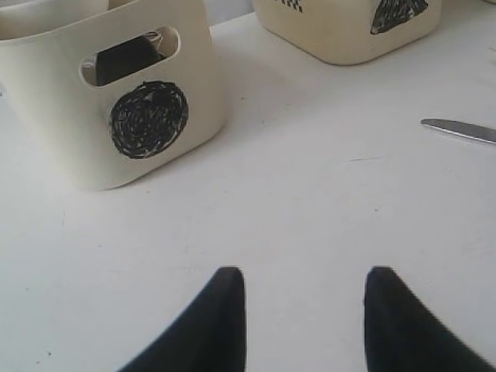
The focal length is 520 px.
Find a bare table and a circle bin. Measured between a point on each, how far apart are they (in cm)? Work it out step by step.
Bare table: pixel (310, 190), depth ~ 39.7 cm
Circle bin: pixel (99, 109), depth ~ 38.6 cm
Offset across the image ~ 16.7 cm
Depth offset = 39.7 - 38.6 = 1.1 cm
Total distance = sqrt(offset across the image**2 + depth offset**2) = sqrt(16.7**2 + 1.1**2) = 16.7 cm
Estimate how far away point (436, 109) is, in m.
0.460
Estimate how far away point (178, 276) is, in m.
0.347
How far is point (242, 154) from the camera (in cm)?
45.3
